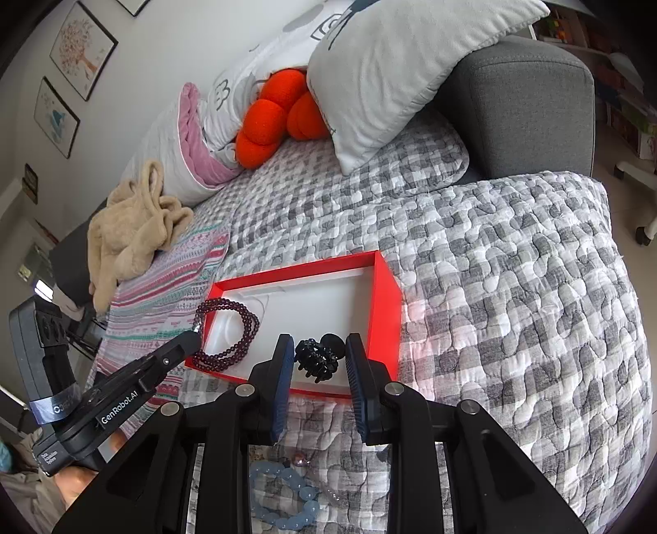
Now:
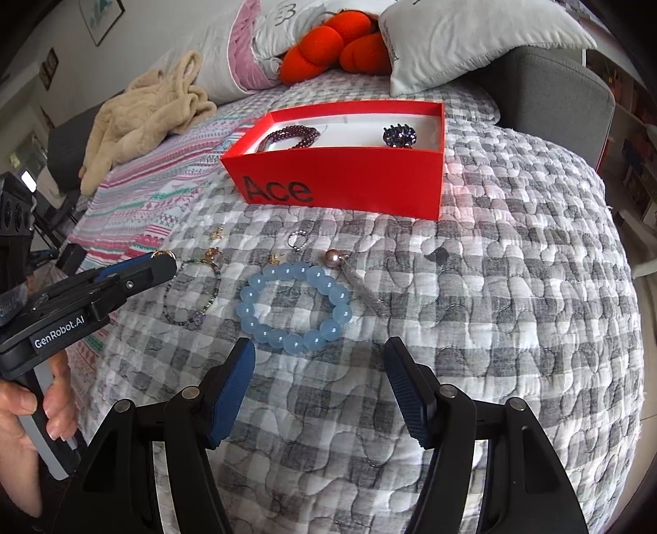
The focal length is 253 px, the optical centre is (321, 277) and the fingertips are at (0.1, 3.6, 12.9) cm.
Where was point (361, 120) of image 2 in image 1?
[298, 288]
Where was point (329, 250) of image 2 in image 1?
[296, 452]
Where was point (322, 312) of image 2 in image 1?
[298, 501]
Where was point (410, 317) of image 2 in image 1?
[363, 509]
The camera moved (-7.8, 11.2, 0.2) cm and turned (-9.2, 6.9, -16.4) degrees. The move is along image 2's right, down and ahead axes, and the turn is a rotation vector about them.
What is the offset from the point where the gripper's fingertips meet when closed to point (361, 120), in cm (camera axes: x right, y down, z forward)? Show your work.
In image 1: (298, 288)
Lens distortion: too large to triangulate
Estimated depth ≈ 19.9 cm
Right of the camera ≈ 3.7 cm
Down from the camera ≈ -14.5 cm
From the fingertips = (right, down, depth) − fingertips = (3.7, -14.5, 19.9) − (0.1, 3.6, 12.9) = (3.6, -18.1, 7.0) cm
Between the fingers? no
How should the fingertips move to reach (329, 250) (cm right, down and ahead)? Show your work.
In image 1: (296, 452)
Lens distortion: too large to triangulate
Estimated depth ≈ 16.6 cm
Right of the camera = (x − centre x) × depth / focal length = (329 − 321) × 16.6 / 253 = 0.5 cm
Down from the camera = (y − centre y) × depth / focal length = (250 − 277) × 16.6 / 253 = -1.8 cm
From the fingertips = (right, down, depth) − fingertips = (0.5, -1.8, 16.6) − (0.1, 3.6, 12.9) = (0.4, -5.4, 3.7) cm
Between the fingers? no
